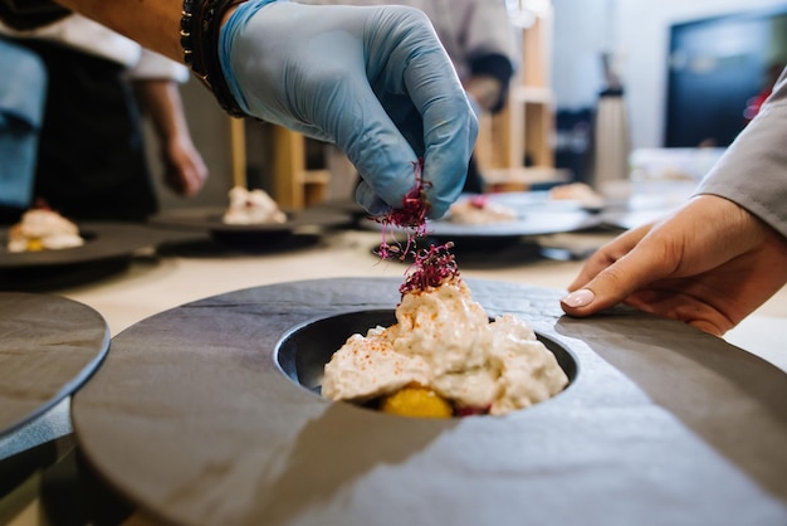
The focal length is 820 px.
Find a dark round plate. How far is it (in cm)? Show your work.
Pixel: (248, 232)
Endpoints: (150, 222), (348, 219)
Size in the image = √((348 − 150)² + (222 − 219)²) = 198 px
Real size ≈ 27.5 cm
Distance = focal length × real size ÷ size in the image = 820 × 27.5 ÷ 198 = 113.9 cm
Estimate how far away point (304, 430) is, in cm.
44.6
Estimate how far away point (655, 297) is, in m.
0.752
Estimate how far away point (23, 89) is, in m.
1.069
